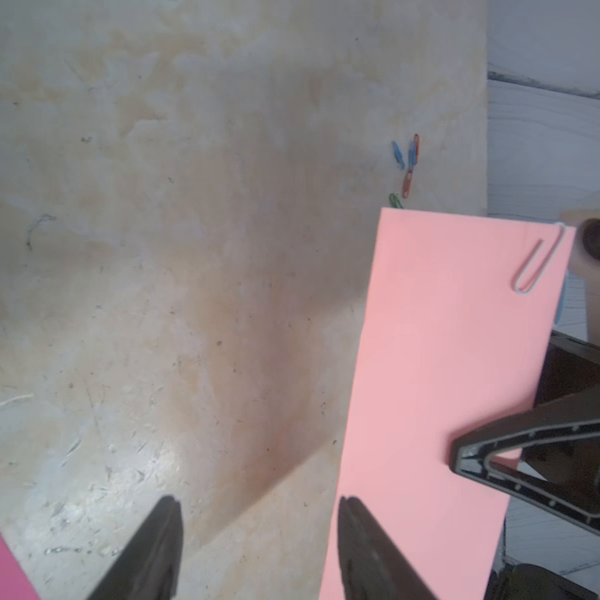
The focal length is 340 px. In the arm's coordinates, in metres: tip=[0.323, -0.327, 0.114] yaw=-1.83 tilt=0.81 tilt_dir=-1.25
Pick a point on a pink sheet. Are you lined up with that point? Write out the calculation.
Pink sheet: at (444, 363)
Where the gripper would land, going straight down: (125, 418)
Error right in the picture ~ 0.091 m
Error up in the picture ~ 0.029 m
Picture right, in the arm's axes = (cos(yaw), sin(yaw)) = (cos(-1.83), sin(-1.83)) = (-0.256, -0.967)
Picture up, in the arm's axes = (-sin(yaw), cos(yaw)) = (0.967, -0.256)
Move = error right * picture right + error up * picture up = 0.091 * (-0.256, -0.967) + 0.029 * (0.967, -0.256) = (0.005, -0.095) m
New position = tip + move = (0.323, -0.327) + (0.005, -0.095) = (0.328, -0.422) m
Distance to move = sqrt(0.005**2 + (-0.095)**2) = 0.095 m
Lined up (within 0.02 m)? 0.095 >= 0.02, so no
